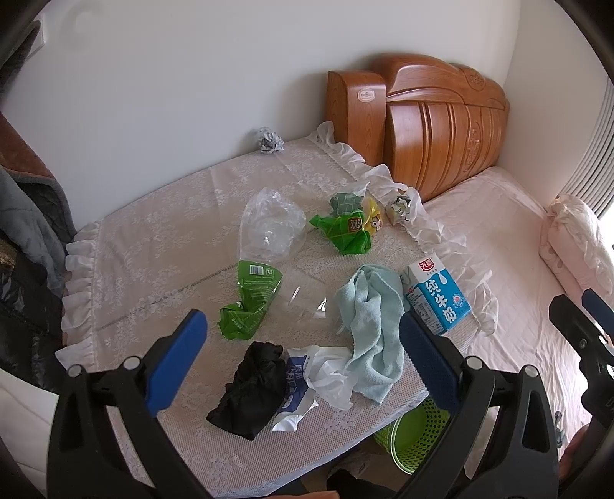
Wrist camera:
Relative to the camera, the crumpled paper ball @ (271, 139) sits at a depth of 50.7 cm.
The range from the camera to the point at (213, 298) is 31.8 cm.
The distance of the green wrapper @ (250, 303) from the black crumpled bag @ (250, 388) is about 11.2 cm.
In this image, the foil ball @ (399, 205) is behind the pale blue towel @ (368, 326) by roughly 11.8 cm.
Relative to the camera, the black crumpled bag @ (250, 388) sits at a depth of 20.3 cm.
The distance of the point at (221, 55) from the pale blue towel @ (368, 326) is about 54.6 cm.
